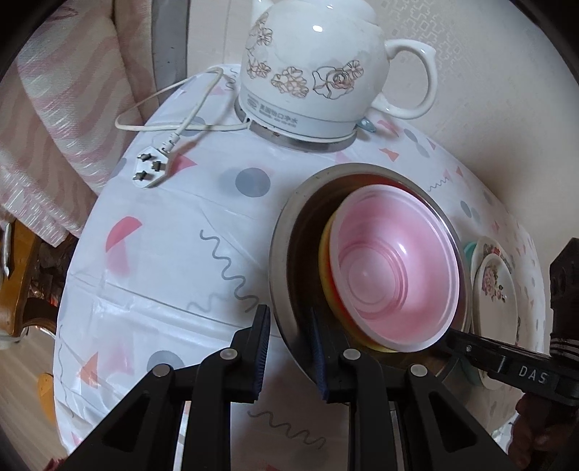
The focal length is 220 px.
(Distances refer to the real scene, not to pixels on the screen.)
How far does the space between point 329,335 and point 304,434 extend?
0.364ft

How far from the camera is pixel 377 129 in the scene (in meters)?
0.27

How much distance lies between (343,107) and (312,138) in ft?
0.16

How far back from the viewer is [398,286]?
0.16 metres

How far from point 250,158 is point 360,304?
16.1 centimetres

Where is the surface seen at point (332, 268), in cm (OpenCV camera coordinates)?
(2.3, 0.9, 11.3)

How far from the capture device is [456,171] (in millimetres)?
303

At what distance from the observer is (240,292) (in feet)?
0.51

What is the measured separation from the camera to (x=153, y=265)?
145 mm

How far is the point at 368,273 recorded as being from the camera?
0.16 metres

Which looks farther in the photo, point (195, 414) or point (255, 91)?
point (255, 91)

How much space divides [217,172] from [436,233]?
186 mm

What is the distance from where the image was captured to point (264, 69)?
142mm

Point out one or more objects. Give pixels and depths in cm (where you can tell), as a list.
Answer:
- yellow bowl (328, 268)
- steel bowl (290, 232): 13.1 cm
- pink bowl (394, 268): 16.0 cm
- patterned tablecloth (163, 254): 15.0 cm

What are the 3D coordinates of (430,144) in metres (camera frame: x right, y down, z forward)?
(0.255, -0.192, 0.304)

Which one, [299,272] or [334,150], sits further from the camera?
[334,150]

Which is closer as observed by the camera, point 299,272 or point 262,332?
point 262,332

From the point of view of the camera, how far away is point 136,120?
10.60 inches
